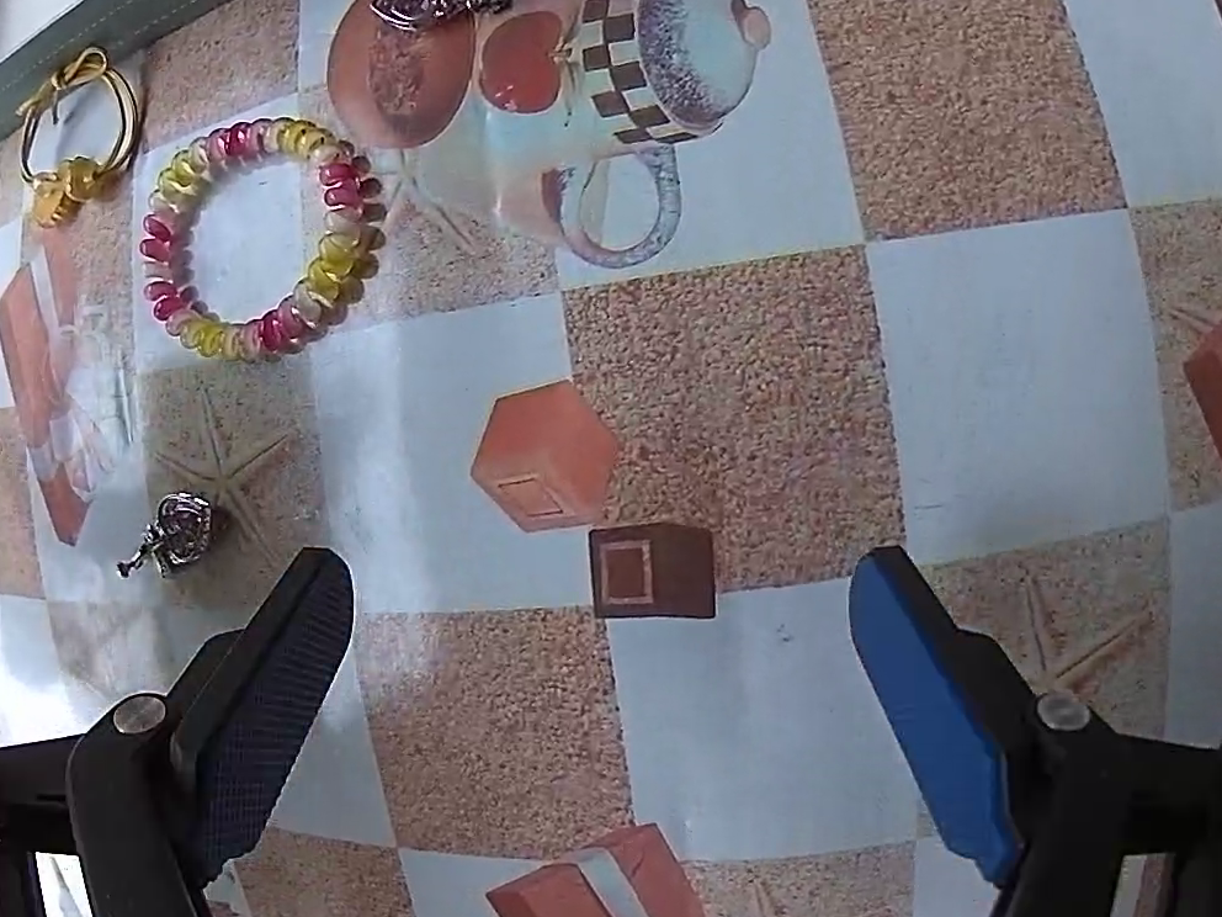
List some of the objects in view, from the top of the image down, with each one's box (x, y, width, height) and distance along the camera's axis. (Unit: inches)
gold hair tie: [18, 47, 124, 180]; 7.5 in
colorful beaded bracelet: [139, 118, 240, 242]; 6.5 in
silver hair clip: [117, 492, 97, 85]; 6.8 in

